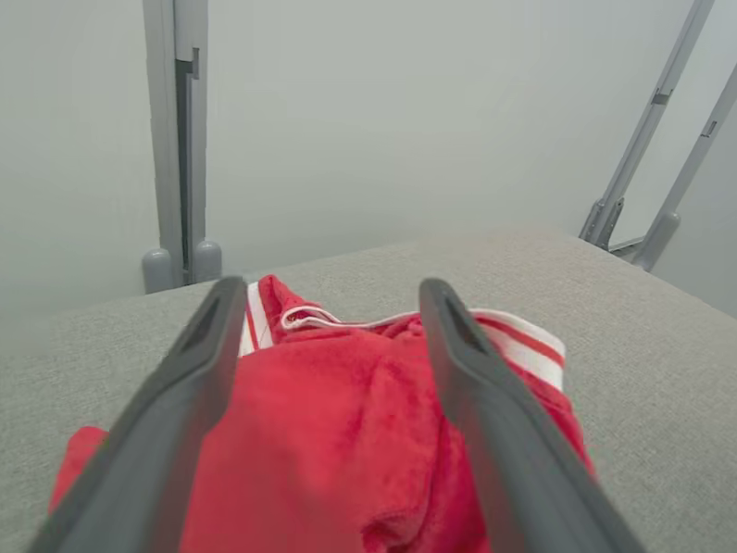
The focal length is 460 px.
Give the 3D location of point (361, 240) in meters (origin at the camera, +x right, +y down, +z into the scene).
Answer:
(-0.014, -0.063, 0.799)

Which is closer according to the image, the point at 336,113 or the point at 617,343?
the point at 617,343

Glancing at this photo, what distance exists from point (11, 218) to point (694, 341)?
70.7cm

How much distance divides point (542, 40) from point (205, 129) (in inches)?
22.78

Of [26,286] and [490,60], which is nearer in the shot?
[26,286]

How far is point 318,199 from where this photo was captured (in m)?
0.70

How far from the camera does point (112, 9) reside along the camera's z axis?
1.428 ft

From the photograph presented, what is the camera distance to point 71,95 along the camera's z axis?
455mm

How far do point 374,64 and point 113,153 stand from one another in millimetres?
363

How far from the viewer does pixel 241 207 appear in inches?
25.30

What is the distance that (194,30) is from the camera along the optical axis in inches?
19.29

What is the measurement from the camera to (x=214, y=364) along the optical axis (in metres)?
0.08

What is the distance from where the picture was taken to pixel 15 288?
20.79 inches

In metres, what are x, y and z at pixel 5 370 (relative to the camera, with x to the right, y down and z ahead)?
(-0.213, 0.056, 0.252)

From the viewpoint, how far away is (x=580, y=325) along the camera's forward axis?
389 mm

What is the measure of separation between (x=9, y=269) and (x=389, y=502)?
22.95 inches

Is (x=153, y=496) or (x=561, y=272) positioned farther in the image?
(x=561, y=272)
